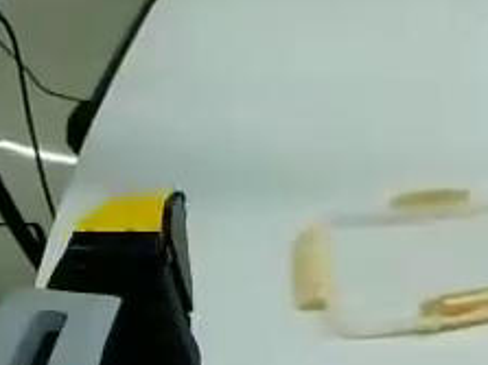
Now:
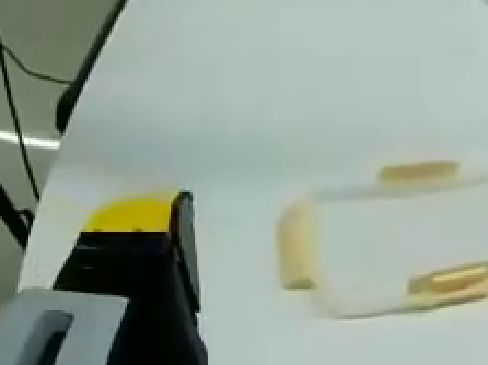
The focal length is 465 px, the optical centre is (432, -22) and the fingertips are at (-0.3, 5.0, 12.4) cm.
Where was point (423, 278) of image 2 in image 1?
[434, 301]
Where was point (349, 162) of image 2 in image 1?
[359, 187]
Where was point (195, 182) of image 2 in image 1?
[207, 201]
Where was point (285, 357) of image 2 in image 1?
out of view
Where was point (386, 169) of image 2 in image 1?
[397, 196]
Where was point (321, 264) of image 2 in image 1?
[334, 286]
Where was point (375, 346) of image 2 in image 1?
out of view
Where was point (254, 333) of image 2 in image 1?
[265, 349]
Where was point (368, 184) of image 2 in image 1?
[380, 211]
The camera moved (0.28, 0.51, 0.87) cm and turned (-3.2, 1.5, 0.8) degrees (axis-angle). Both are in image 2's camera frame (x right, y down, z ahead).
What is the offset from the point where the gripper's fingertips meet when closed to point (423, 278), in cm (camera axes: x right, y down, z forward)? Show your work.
Match in image 1: (434, 301)
Lens distortion: too large to triangulate
Estimated depth ≈ 23.1 cm
Right of the camera ≈ -0.5 cm
Down from the camera ≈ 17.6 cm
Offset = (right, down, depth) - fingertips = (-0.5, 17.6, 23.1) - (-0.3, 5.0, 12.4) = (-0.2, 12.6, 10.7) cm
Between the fingers? no
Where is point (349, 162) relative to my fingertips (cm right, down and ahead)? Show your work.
Match in image 1: (359, 187)
Lens distortion: too large to triangulate
Estimated depth ≈ 34.9 cm
Right of the camera ≈ -6.7 cm
Down from the camera ≈ 14.8 cm
Offset = (right, down, depth) - fingertips = (-6.7, 14.8, 34.9) - (-0.3, 5.0, 12.4) = (-6.4, 9.8, 22.5) cm
Between the fingers? no
